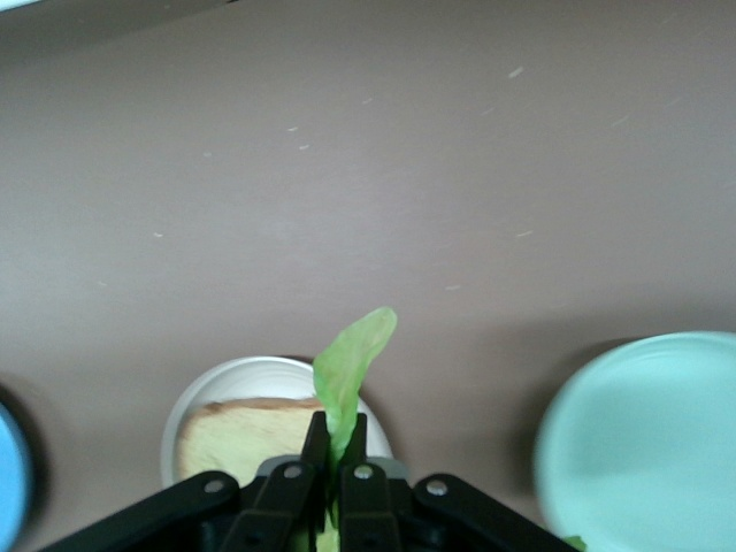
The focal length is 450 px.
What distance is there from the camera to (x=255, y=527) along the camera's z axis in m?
0.090

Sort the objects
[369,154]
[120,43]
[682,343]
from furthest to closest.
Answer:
[120,43], [369,154], [682,343]

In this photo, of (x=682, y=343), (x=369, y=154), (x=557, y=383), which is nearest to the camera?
(x=682, y=343)

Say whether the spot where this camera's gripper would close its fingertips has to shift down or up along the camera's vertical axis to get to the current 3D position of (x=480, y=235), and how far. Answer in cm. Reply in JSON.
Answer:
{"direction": "up", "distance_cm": 9.4}

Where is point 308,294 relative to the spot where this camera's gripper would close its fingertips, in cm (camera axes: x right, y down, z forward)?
(-4.2, -4.5, 21.8)

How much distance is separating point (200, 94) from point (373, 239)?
0.681 feet

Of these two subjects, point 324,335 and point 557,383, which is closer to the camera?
point 557,383

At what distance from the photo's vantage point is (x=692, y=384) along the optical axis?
1.036 feet

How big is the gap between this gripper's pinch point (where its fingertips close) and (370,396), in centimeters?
21.2

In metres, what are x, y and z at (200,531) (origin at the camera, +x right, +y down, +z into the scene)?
(-0.039, 0.059, 0.102)

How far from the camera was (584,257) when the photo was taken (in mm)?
336

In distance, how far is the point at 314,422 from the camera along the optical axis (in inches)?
5.84

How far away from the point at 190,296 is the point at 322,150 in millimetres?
179

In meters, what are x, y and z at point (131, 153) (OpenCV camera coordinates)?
(-0.225, -0.117, 0.416)

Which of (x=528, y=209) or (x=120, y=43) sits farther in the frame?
(x=120, y=43)

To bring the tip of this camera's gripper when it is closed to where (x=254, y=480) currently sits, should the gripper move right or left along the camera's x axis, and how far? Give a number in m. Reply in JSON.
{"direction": "left", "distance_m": 0.021}

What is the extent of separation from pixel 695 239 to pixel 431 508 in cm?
32.1

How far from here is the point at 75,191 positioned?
1.410ft

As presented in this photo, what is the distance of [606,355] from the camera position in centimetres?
31.0

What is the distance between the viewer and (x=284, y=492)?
4.29 inches

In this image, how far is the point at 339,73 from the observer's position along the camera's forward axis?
0.373 meters

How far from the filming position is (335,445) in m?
0.137

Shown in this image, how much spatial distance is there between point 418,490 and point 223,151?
0.361 m

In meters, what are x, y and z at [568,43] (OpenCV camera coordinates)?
(0.150, -0.179, 0.335)

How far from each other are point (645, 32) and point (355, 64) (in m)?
0.219

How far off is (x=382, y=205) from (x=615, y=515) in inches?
11.69

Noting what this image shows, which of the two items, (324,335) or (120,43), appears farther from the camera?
(120,43)
